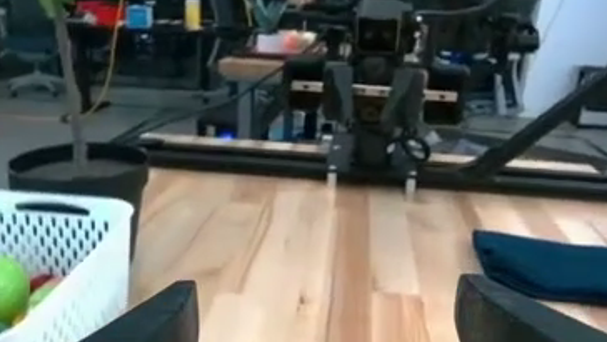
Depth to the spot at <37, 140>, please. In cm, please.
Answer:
Roughly 388.8 cm.
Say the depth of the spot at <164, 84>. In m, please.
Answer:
It's about 4.557 m away.
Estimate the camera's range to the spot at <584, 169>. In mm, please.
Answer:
845 mm or so.
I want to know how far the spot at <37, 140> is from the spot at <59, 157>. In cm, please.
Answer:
Straight line: 379.4 cm.
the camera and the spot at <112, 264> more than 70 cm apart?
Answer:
nope
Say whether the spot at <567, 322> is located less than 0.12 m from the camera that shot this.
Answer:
yep
